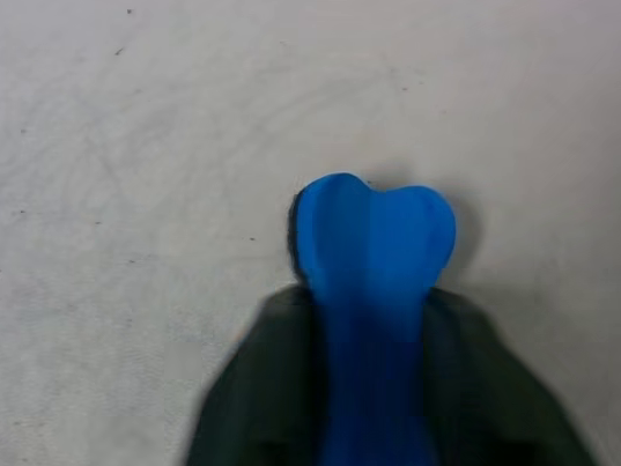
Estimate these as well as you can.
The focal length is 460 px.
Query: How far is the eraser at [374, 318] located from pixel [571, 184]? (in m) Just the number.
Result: 0.064
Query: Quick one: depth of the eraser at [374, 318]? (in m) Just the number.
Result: 0.089
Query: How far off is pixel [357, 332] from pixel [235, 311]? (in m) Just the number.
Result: 0.039
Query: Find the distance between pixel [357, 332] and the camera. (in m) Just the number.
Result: 0.088
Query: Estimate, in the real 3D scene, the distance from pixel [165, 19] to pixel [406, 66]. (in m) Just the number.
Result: 0.075
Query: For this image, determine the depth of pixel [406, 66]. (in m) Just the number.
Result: 0.128
